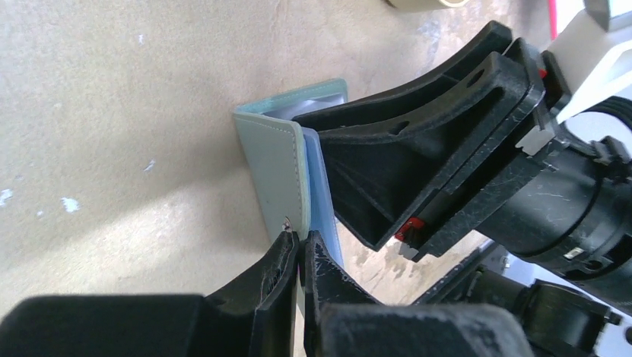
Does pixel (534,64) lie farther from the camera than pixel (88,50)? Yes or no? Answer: no
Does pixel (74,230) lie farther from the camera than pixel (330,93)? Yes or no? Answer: no
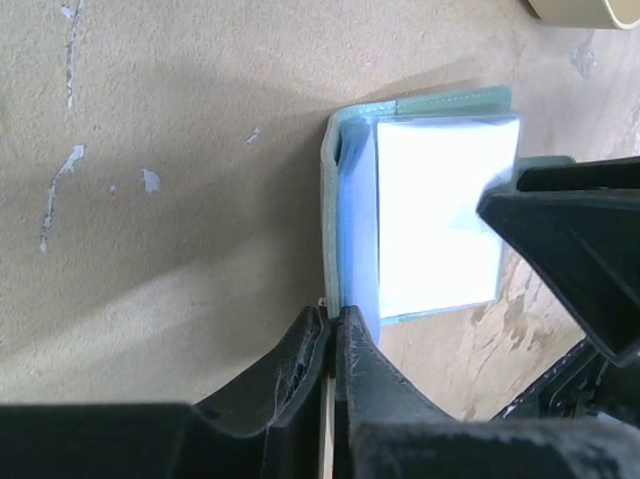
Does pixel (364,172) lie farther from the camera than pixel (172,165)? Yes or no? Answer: yes
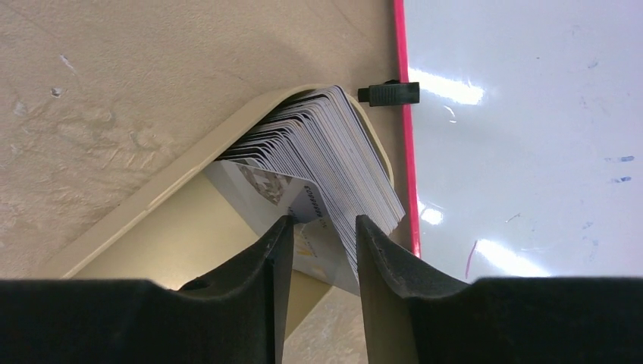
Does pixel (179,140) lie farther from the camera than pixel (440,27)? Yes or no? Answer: no
